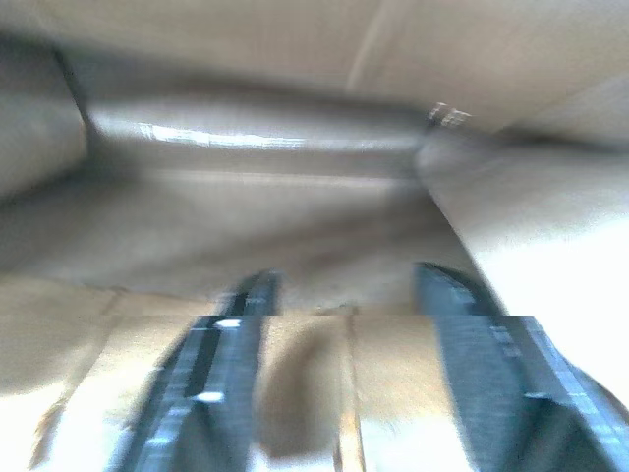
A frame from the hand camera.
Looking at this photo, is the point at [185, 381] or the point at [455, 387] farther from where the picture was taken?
The point at [455, 387]
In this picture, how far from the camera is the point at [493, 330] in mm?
76mm
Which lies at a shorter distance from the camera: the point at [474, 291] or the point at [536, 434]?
The point at [536, 434]
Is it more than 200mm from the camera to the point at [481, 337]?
No
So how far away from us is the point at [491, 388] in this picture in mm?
73mm
